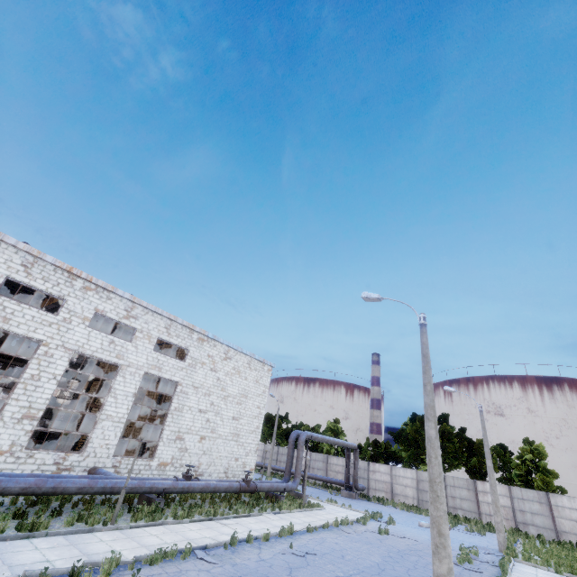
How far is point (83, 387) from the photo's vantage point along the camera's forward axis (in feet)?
105

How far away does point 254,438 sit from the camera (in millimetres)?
27016

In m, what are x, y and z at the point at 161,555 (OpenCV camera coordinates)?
(-4.15, 8.75, 9.45)

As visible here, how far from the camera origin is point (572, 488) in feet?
217

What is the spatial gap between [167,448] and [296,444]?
1218 inches

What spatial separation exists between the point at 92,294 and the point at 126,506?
39.4ft

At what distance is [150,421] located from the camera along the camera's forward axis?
75.4ft

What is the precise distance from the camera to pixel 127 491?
13.9 metres

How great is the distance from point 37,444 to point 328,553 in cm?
2748

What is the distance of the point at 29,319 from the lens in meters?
15.5

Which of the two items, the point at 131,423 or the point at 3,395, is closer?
the point at 131,423

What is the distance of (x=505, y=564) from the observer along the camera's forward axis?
14.8 meters

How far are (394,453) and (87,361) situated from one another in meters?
51.1

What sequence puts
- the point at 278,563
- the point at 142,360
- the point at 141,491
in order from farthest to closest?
the point at 142,360, the point at 141,491, the point at 278,563

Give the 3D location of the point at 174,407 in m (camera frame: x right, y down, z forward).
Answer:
(-8.38, 8.71, 21.20)

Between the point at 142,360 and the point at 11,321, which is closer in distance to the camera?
the point at 11,321

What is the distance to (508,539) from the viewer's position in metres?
21.9

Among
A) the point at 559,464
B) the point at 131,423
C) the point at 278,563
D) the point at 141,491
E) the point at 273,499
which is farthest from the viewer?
the point at 559,464

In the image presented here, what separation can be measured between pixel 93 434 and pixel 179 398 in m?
5.79

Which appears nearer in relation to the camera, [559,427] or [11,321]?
[11,321]

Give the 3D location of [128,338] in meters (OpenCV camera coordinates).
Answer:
(-16.56, 5.18, 29.86)

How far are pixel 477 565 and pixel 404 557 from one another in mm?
3998

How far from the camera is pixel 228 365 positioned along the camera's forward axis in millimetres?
26016
